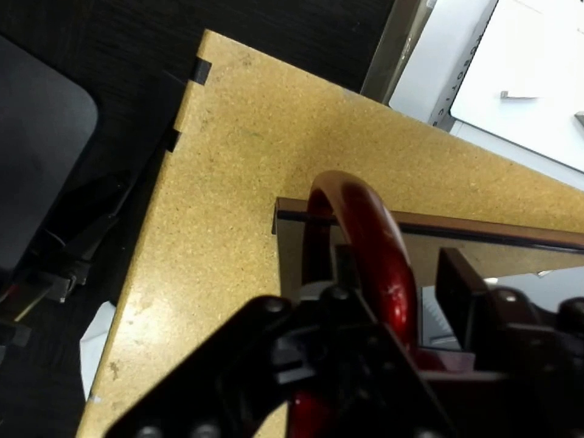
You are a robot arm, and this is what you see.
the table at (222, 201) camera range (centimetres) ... 40.0
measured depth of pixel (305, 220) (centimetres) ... 27.5
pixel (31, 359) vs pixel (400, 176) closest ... pixel (400, 176)
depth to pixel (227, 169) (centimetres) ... 39.3
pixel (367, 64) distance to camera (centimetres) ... 111.5
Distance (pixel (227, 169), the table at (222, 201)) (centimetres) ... 2.9
